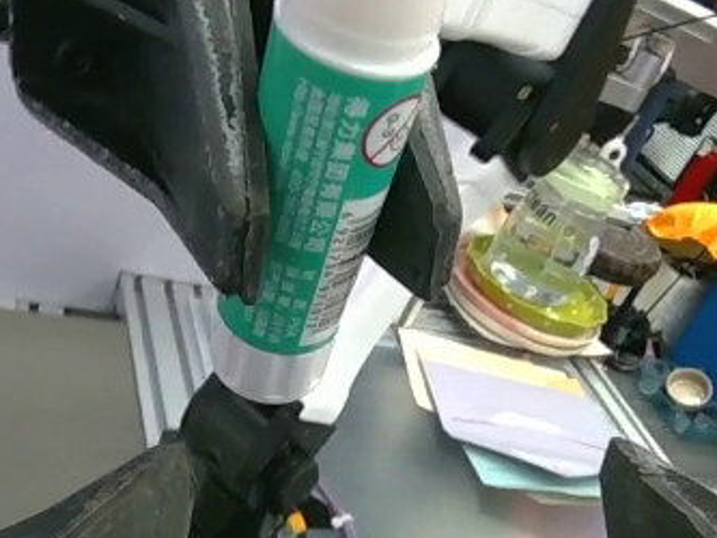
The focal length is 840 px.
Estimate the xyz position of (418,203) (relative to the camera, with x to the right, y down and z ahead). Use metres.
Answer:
(0.008, -0.008, 0.113)

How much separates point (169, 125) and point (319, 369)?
42mm

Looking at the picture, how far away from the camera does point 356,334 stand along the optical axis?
0.504m

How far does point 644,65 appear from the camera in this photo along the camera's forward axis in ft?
3.134

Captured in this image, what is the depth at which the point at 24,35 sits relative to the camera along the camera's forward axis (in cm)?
14.9

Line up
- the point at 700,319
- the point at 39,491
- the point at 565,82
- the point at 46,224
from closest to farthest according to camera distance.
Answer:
1. the point at 565,82
2. the point at 39,491
3. the point at 46,224
4. the point at 700,319

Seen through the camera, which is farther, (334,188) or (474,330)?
(474,330)

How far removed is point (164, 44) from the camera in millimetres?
120

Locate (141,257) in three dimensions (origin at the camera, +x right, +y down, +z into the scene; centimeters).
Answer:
(-20.9, -1.0, 82.1)

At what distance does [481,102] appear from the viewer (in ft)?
1.598

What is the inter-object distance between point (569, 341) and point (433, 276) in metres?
0.923

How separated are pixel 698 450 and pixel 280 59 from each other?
9.458 feet

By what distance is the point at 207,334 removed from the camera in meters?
0.795

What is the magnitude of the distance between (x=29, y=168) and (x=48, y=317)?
126 millimetres

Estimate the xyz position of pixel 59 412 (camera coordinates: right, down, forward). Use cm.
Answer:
(-23.0, 11.0, 64.4)

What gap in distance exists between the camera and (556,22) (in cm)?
43.4

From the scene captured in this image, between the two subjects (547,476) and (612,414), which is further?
(612,414)

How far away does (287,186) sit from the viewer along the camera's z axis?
0.344 ft

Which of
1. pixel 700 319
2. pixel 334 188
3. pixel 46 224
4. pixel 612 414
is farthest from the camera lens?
pixel 700 319

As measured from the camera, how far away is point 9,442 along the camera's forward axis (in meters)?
0.600

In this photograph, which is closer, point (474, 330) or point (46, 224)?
point (46, 224)

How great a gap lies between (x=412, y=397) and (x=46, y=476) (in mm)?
376

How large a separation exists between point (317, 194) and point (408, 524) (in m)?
0.620
